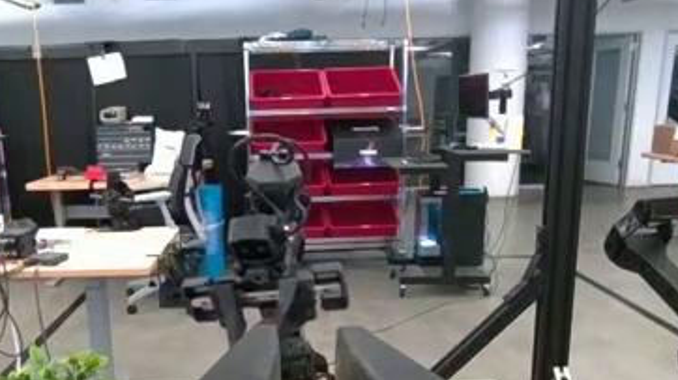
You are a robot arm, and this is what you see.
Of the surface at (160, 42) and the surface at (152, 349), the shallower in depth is the surface at (152, 349).
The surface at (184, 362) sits 3.03 m from the camera.
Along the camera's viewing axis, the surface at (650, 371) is 3.07 m out.
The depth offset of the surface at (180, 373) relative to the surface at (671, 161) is -2.40 m.
